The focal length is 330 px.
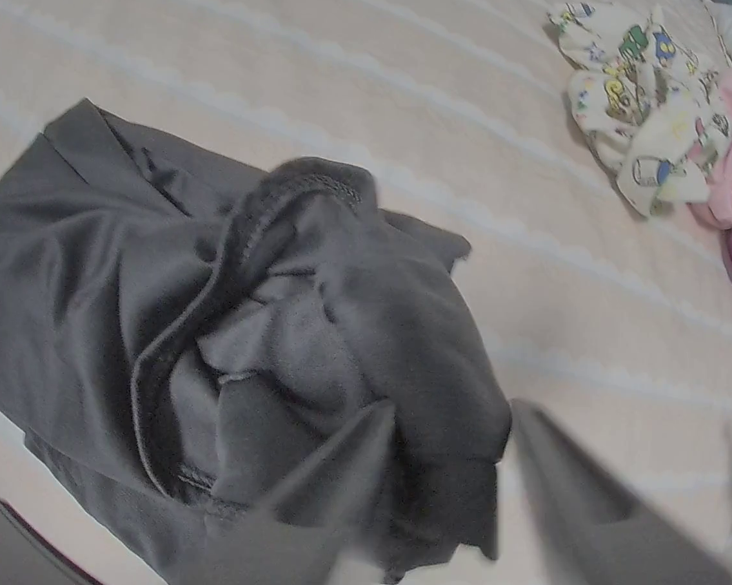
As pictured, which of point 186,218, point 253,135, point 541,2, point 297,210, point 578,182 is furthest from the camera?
point 541,2

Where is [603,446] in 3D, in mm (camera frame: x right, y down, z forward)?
(156, 116, 188)

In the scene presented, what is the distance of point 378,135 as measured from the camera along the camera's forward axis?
0.664ft

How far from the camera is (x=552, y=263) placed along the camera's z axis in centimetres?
20.5

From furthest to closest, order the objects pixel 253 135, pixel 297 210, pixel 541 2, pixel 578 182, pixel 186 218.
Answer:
pixel 541 2 > pixel 578 182 > pixel 253 135 > pixel 186 218 > pixel 297 210

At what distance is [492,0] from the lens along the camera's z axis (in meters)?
0.246

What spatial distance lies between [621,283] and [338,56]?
27.7 centimetres

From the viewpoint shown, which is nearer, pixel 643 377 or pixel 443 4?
pixel 643 377

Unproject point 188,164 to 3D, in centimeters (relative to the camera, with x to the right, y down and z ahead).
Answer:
(-9.8, -6.4, 16.8)

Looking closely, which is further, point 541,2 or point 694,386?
point 541,2

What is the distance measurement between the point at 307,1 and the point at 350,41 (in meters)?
0.060

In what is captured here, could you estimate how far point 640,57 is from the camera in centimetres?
21.0

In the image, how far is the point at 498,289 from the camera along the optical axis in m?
0.197

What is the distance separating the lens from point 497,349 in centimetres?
19.1

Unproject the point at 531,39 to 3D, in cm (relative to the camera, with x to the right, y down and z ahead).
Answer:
(15.3, -25.0, 24.3)

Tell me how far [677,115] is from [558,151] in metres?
0.102

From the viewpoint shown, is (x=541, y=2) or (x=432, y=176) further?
(x=541, y=2)

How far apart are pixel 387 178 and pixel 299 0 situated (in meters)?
0.178

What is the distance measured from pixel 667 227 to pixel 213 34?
1.397 ft

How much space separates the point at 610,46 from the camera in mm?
223

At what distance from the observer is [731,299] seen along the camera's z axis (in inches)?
9.01

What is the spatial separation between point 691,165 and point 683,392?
0.647 ft

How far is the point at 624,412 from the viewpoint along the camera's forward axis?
194 millimetres
